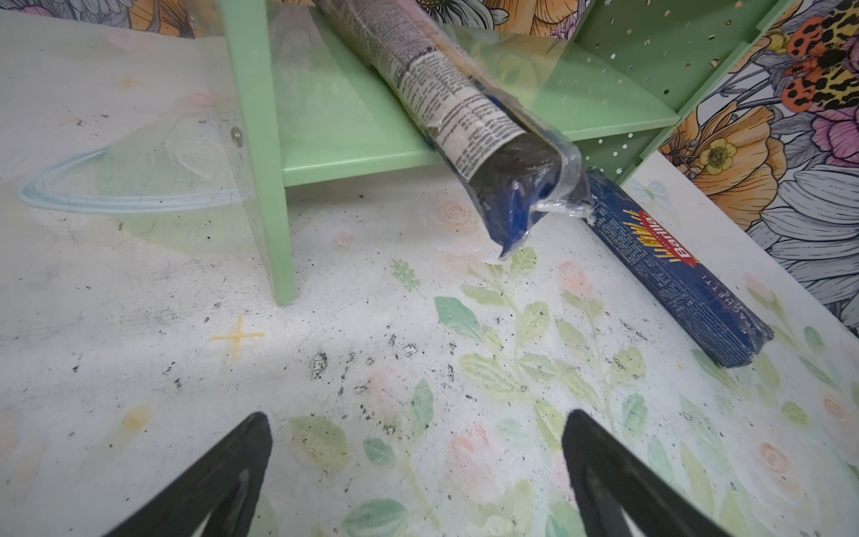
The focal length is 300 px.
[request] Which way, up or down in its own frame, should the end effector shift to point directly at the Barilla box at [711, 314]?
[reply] Down.
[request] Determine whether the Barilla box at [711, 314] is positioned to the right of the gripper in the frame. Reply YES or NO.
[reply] YES.
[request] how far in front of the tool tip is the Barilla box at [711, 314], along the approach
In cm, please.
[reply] Approximately 19.5 cm.
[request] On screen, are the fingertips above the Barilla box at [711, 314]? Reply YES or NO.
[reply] NO.
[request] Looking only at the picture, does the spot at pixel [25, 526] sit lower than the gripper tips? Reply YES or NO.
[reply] YES.
